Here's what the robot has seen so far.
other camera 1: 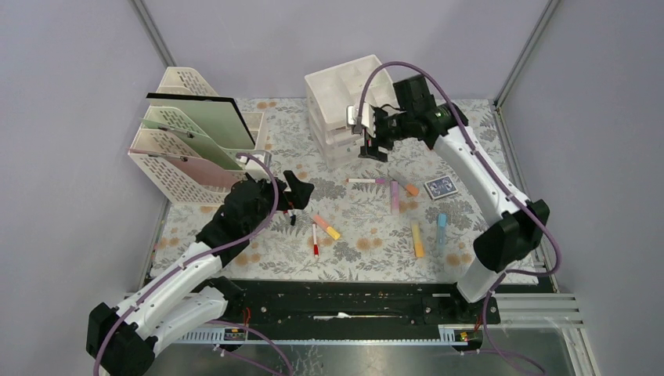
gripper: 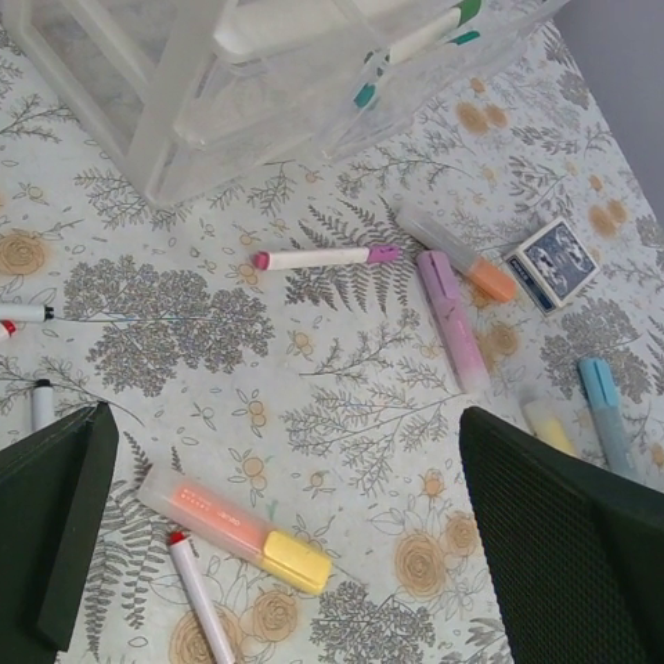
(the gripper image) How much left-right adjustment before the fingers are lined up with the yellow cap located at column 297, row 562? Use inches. 0.2 to the right
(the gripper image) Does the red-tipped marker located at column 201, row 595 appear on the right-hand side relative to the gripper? Nope.
